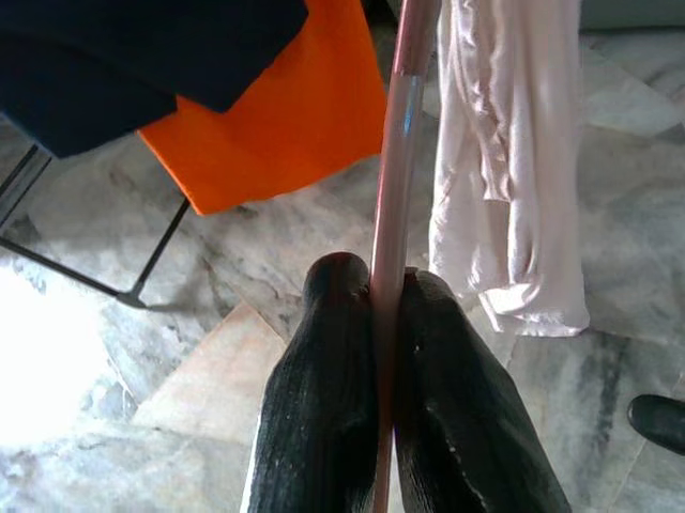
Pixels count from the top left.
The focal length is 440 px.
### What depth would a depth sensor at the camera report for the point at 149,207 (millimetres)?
About 1110mm

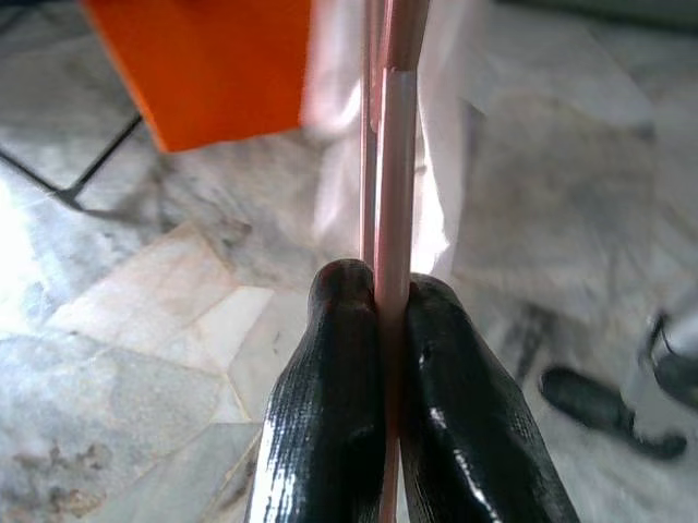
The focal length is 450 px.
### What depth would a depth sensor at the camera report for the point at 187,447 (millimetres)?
About 679mm

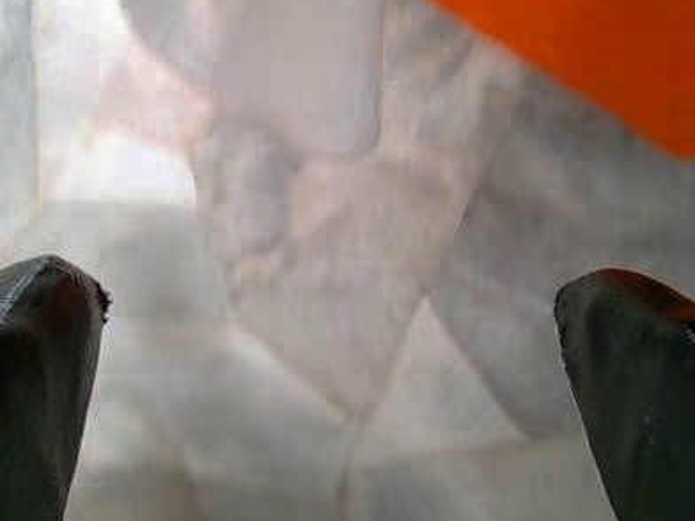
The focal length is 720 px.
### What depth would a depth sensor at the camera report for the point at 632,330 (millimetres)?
About 85mm

